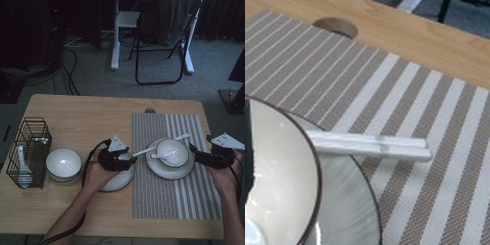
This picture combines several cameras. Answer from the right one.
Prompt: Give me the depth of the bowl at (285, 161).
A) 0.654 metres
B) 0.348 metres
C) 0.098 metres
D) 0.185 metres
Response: D

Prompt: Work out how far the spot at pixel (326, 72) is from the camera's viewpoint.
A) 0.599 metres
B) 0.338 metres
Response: B

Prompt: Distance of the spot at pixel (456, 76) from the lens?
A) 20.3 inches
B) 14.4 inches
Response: B

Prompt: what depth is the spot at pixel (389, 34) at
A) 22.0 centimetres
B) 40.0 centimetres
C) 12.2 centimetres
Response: B

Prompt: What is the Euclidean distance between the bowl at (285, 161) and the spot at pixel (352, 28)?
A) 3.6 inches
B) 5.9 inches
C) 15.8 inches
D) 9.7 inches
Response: D

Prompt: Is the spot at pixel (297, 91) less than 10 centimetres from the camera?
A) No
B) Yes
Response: A

